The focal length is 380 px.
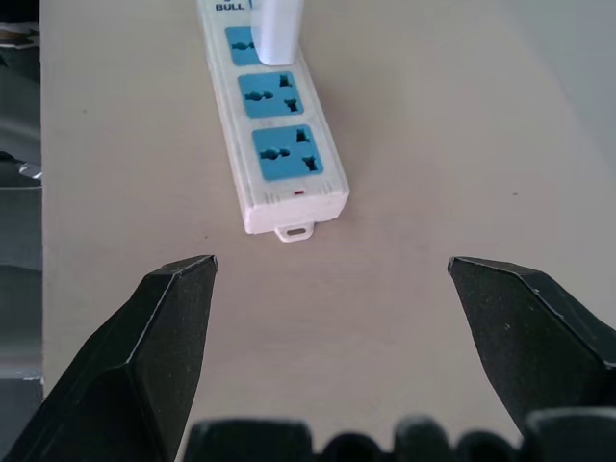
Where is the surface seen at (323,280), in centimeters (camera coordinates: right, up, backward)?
(1.2, -2.9, -22.1)

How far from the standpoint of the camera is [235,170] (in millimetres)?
202

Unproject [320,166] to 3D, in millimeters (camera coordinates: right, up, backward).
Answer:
(9, 34, -203)

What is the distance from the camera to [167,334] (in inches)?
2.75

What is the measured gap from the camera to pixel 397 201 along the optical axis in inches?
9.99

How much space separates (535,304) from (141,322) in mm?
71

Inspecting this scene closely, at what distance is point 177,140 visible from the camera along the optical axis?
0.780 feet

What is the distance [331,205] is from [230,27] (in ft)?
0.434

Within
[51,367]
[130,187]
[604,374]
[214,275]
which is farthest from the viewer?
[130,187]

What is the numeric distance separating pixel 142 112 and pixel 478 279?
0.743 ft

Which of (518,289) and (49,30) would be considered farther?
(49,30)

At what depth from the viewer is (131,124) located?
23.6cm

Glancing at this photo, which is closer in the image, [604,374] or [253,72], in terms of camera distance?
[604,374]

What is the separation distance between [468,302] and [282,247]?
139mm

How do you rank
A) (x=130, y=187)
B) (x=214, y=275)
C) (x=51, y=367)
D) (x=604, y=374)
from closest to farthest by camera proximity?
(x=604, y=374) → (x=214, y=275) → (x=51, y=367) → (x=130, y=187)

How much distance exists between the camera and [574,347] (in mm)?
62

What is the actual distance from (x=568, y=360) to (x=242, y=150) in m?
0.170

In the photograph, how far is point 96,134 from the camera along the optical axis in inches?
9.03

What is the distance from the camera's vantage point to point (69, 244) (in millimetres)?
200

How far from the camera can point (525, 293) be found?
73 mm

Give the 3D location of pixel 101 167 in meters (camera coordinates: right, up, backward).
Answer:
(-0.118, 0.037, -0.221)

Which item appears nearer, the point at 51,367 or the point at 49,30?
the point at 51,367

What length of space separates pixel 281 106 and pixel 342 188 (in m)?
0.061
